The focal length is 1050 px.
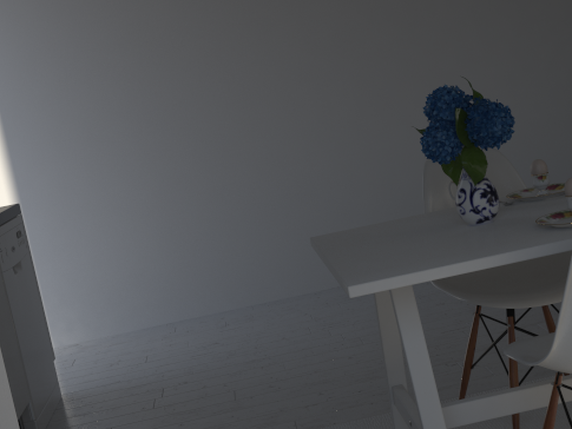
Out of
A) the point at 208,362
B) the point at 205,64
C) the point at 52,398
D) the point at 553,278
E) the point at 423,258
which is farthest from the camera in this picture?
the point at 205,64

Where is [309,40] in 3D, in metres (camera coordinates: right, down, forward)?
(0.12, -0.91, 5.46)

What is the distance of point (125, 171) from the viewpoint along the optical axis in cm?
546

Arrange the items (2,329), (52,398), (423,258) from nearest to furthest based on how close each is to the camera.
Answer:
(423,258) < (2,329) < (52,398)

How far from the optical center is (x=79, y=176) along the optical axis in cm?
545

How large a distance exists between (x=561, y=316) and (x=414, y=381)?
50 centimetres

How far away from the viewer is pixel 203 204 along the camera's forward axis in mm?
5510

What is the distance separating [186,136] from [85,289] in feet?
3.16

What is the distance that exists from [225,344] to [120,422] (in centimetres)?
98

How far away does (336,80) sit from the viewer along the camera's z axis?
549 centimetres

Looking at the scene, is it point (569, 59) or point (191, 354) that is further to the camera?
point (569, 59)

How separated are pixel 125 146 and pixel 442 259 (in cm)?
344

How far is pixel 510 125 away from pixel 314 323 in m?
2.50

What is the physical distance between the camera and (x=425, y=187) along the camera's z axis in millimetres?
3157

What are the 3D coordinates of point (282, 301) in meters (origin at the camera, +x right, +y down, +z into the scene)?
(-0.02, 0.46, 5.54)

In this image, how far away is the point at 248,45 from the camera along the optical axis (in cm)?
544

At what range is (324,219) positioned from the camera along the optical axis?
5566 mm

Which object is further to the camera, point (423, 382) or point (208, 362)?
point (208, 362)

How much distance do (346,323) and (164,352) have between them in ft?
2.84

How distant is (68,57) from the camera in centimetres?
538

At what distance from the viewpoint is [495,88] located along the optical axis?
5.56 metres

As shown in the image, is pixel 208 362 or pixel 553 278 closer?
pixel 553 278

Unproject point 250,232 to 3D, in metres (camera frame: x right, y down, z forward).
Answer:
(-0.19, 0.10, 5.54)
